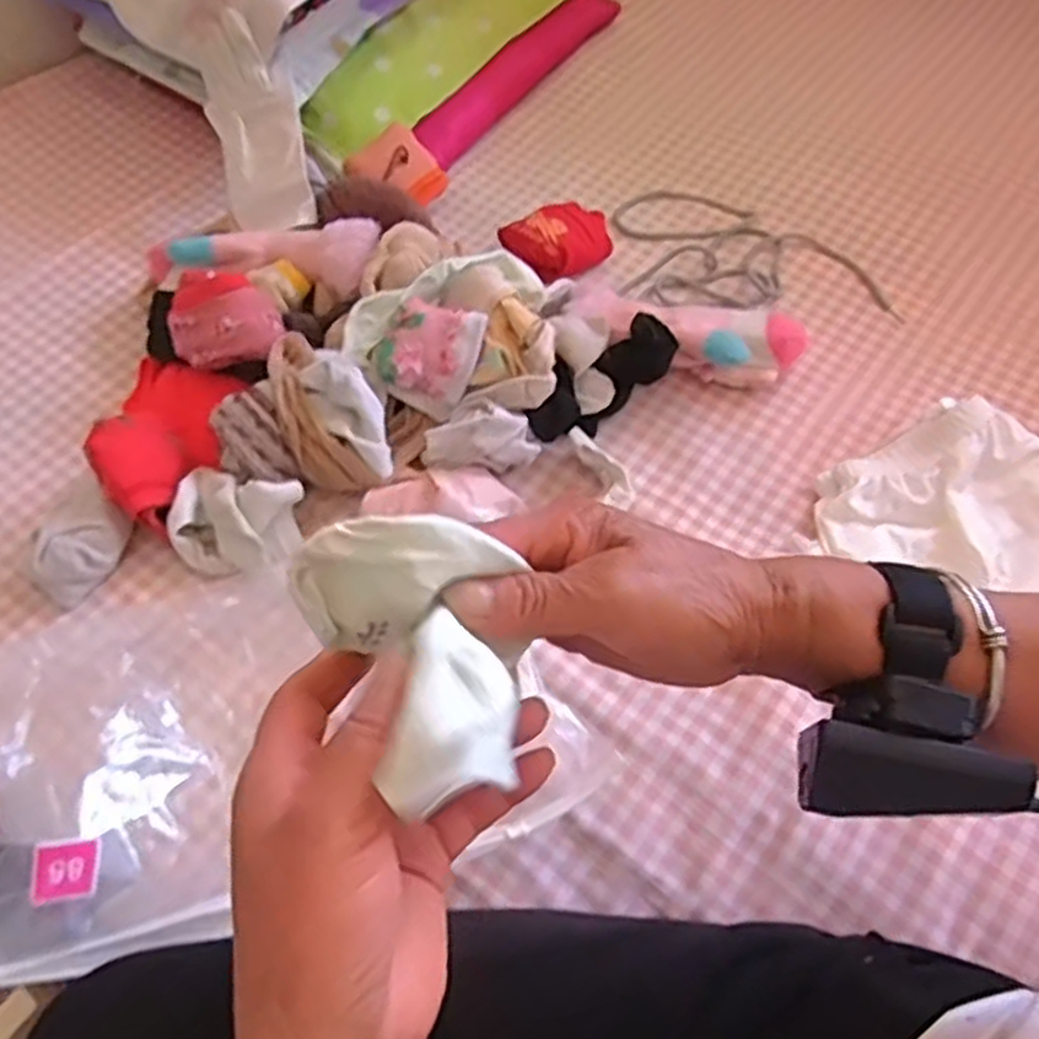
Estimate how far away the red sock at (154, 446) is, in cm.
63.3
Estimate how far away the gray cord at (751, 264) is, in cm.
80.0
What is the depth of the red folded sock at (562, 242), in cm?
77.3
